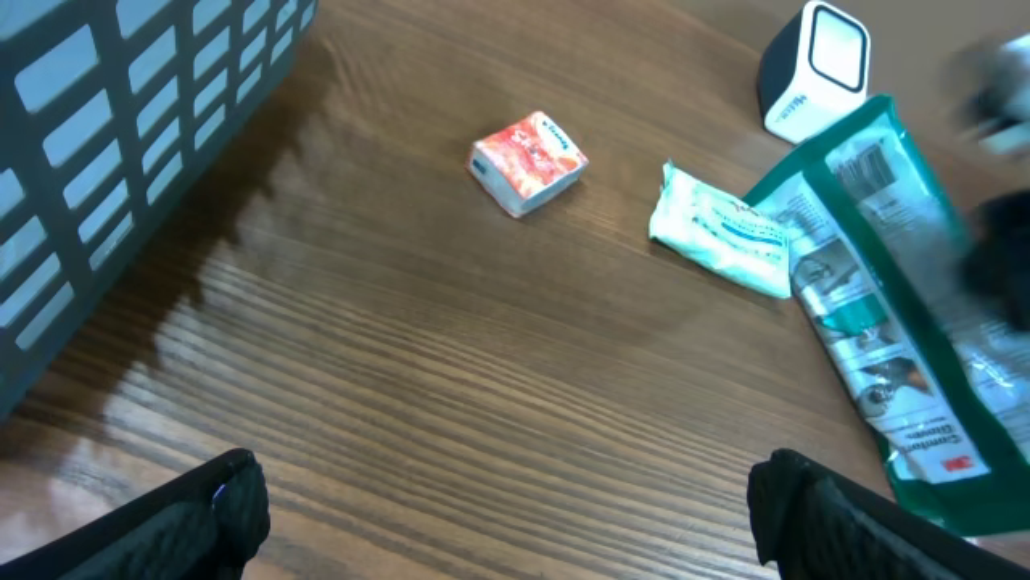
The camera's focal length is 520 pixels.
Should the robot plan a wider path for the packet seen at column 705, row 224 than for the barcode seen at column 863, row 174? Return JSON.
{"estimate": "yes"}
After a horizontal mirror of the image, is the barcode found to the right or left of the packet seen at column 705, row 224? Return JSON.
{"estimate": "left"}
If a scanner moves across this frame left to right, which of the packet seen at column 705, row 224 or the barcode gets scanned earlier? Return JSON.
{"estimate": "the packet"}
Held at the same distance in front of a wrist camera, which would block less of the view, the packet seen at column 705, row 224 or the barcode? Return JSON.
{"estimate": "the barcode"}
